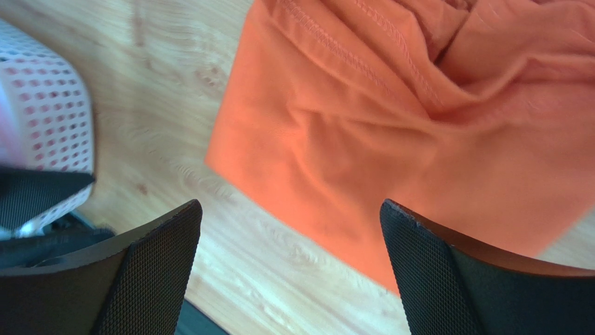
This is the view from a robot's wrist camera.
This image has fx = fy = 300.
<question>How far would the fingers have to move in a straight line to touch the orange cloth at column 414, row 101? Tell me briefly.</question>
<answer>Close to 9.3 centimetres.</answer>
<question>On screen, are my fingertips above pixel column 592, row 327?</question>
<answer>Yes.</answer>
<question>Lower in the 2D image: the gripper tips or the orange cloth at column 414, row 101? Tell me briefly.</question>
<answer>In the 2D image, the gripper tips appear lower than the orange cloth at column 414, row 101.</answer>
